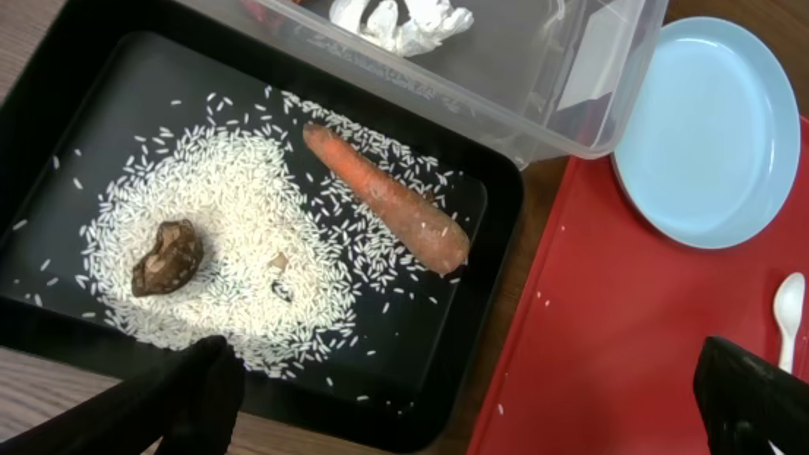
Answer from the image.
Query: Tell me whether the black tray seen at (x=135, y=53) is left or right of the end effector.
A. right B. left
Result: B.
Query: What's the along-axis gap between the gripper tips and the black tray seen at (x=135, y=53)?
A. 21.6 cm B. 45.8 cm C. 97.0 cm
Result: A.
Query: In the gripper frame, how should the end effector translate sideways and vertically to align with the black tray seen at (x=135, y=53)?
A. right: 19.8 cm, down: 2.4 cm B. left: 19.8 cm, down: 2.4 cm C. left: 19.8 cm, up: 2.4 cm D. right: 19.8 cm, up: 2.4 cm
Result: C.
